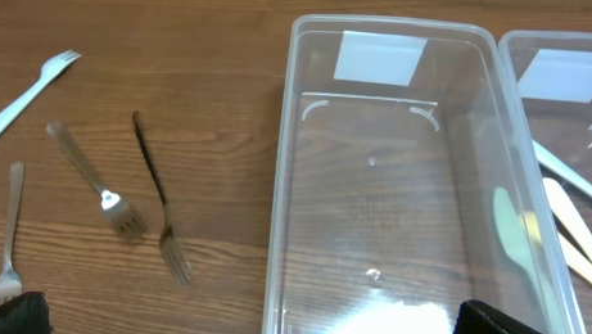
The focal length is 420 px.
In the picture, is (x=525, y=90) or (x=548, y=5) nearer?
(x=525, y=90)

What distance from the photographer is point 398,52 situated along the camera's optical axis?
0.43 metres

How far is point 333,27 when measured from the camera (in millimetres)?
404

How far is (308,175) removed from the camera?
42.1 centimetres

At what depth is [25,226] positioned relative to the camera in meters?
0.37

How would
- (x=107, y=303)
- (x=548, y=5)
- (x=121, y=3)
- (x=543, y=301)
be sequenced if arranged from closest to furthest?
(x=543, y=301)
(x=107, y=303)
(x=121, y=3)
(x=548, y=5)

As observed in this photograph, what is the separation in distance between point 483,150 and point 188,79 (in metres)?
0.32

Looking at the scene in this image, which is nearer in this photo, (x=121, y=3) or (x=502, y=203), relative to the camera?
(x=502, y=203)

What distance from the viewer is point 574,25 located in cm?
57.4

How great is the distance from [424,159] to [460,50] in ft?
0.36

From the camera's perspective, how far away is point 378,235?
1.282 feet

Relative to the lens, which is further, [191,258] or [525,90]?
[525,90]

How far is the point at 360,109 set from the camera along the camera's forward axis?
1.547 feet

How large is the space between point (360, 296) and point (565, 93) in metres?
0.30

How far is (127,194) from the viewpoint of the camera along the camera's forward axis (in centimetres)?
39.3

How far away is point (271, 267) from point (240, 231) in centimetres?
12.2

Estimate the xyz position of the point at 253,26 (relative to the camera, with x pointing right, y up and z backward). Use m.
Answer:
(-0.056, 0.182, -0.538)

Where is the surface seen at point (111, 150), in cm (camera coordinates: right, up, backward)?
(-19.3, 1.7, -41.9)

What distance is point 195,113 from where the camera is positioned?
453 mm

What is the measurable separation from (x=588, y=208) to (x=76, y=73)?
1.844 ft

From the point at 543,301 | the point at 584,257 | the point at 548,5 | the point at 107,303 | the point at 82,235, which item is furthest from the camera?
the point at 548,5

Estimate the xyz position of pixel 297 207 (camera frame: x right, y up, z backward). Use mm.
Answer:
(0, -38, -400)

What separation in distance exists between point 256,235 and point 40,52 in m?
0.37
